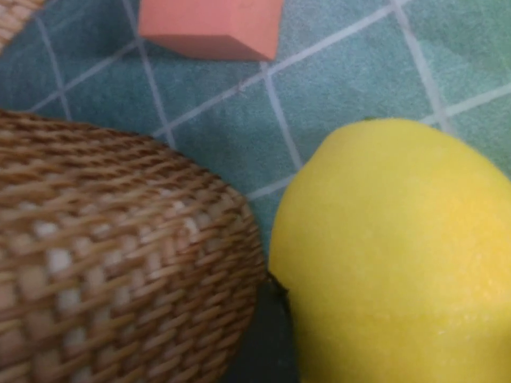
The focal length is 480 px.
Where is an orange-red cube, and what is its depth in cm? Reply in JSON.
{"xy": [213, 24], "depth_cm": 15.6}
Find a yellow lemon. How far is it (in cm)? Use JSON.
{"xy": [410, 250], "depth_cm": 9.5}
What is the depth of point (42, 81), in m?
0.24
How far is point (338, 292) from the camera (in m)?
0.10
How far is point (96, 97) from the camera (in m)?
0.22
